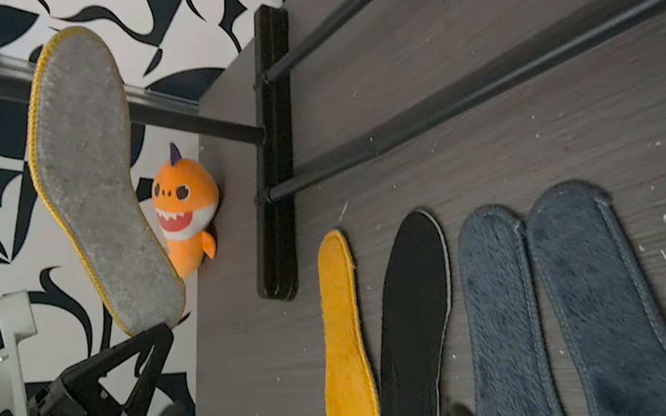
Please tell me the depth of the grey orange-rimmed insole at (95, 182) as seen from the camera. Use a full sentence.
From where the picture was taken, the grey orange-rimmed insole at (95, 182) is about 39.6 cm away.
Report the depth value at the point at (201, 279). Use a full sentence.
The point at (201, 279) lies at roughly 87.5 cm from the camera.
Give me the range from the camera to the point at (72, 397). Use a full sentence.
The camera is separated from the point at (72, 397) by 35.0 cm.
